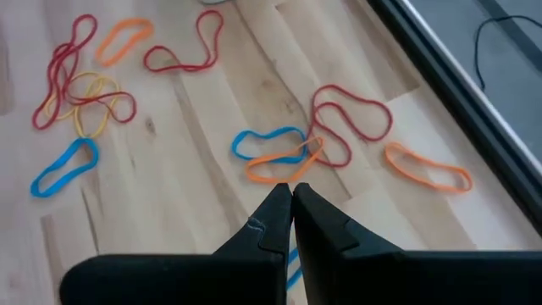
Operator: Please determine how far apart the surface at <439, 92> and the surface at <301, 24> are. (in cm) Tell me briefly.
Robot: Straight-line distance, the surface at <439, 92> to the surface at <301, 24>: 16.3 centimetres.
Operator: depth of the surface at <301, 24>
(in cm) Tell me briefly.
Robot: The depth of the surface at <301, 24> is 31.0 centimetres.
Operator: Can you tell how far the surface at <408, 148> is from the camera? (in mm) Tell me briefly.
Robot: The camera sees the surface at <408, 148> at a depth of 260 millimetres.
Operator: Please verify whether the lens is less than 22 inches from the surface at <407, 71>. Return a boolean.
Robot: True
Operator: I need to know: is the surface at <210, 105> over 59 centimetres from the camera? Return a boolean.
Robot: False
